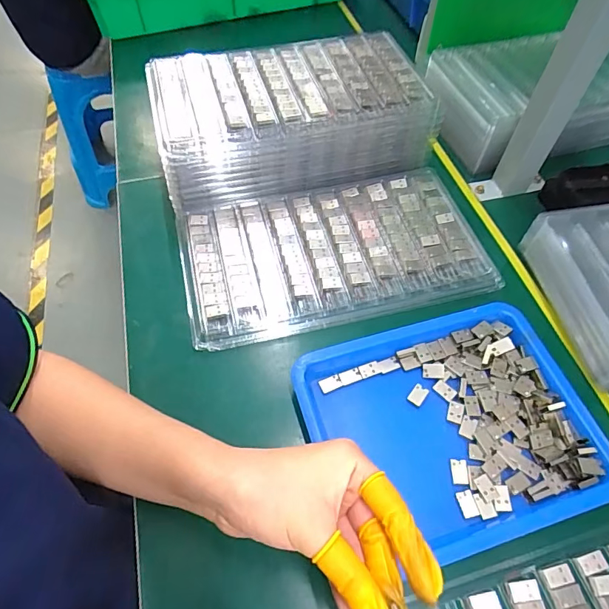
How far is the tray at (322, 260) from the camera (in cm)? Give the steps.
Edge pixels: (185, 286), (471, 228)
True size ≈ 29.5 cm
Apparent size = √((471 − 185)² + (286 − 228)²) = 292 px
Focal length ≈ 440 px
Distance from the camera = focal length × true size ÷ apparent size = 440 × 29.5 ÷ 292 = 44.5 cm
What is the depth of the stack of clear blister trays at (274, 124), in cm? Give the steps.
Edge pixels: (157, 142), (433, 94)
True size ≈ 31.7 cm
Apparent size = √((433 − 157)² + (142 − 94)²) = 280 px
Distance from the camera = focal length × true size ÷ apparent size = 440 × 31.7 ÷ 280 = 49.8 cm
